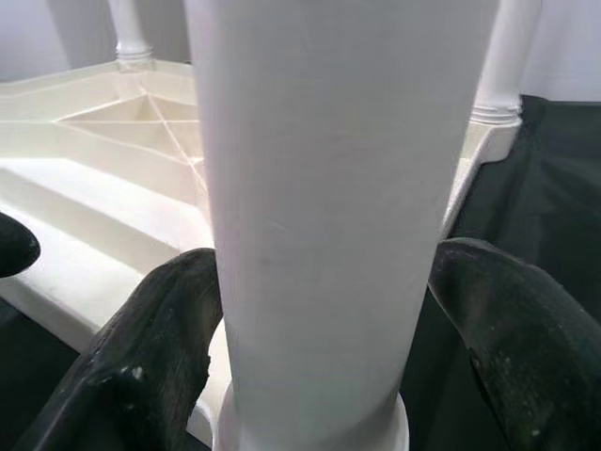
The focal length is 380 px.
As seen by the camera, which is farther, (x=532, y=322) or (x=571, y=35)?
(x=571, y=35)

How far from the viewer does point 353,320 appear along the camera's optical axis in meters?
0.06

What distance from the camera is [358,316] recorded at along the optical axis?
6.2 centimetres

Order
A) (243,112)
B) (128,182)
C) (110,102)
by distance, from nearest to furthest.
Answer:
(243,112), (128,182), (110,102)

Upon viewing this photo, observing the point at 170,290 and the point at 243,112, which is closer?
the point at 243,112

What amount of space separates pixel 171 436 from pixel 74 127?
1.099ft

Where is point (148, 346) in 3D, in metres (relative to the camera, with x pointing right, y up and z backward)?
(-0.025, -0.020, -0.061)

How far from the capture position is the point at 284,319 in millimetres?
63

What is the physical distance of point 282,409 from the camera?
72 millimetres

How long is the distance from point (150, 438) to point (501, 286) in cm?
6.5

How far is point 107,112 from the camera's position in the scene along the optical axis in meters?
0.37

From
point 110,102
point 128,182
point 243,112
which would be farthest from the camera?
point 110,102

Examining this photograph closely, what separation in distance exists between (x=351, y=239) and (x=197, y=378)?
41 millimetres

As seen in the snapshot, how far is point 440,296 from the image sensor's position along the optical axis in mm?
88

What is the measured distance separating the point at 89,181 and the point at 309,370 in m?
0.27

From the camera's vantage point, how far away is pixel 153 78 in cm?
45.7

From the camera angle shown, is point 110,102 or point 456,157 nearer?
point 456,157

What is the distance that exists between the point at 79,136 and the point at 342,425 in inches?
12.96

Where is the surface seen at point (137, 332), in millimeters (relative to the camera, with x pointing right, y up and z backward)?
(-27, -18, -62)

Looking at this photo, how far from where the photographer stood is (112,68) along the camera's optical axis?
0.49 m

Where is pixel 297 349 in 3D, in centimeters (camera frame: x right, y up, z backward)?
(0.0, -2.1, -6.5)

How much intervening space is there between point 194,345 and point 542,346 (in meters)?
0.06

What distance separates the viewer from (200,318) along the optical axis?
7.4 cm
